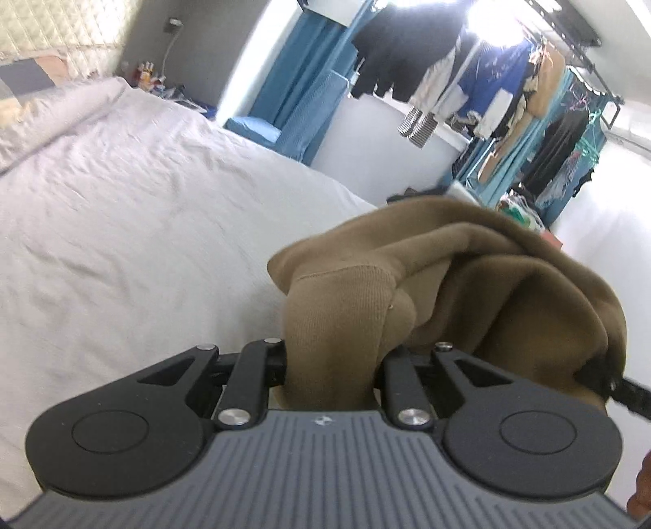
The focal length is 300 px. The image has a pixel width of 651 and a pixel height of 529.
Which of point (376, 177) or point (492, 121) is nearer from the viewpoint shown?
point (492, 121)

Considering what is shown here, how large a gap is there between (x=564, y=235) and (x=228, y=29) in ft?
8.777

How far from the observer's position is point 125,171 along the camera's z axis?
1.726 feet

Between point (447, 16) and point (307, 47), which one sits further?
point (307, 47)

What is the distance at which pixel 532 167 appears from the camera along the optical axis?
161.6 centimetres

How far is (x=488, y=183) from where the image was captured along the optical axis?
154.7cm

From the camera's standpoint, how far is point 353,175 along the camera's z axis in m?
2.516

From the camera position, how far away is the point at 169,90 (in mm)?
1234

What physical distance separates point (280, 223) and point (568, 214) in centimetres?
242.1

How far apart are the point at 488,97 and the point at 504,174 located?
0.486 metres

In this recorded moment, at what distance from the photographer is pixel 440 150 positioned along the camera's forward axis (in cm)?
232.4

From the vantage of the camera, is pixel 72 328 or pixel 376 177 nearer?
pixel 72 328

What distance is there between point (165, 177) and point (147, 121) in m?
0.293

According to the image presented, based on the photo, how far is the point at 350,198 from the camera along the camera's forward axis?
3.194 feet

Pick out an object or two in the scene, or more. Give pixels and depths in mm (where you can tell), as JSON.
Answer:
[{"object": "rack", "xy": [582, 57]}, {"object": "white bed", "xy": [143, 228], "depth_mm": 440}, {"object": "large brown sweatshirt", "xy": [468, 276]}]

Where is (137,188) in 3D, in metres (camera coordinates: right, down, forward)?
(-0.377, -0.130, 0.508)

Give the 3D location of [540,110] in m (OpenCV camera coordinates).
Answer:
(1.184, -0.810, 1.265)

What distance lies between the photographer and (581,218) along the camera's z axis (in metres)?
1.751
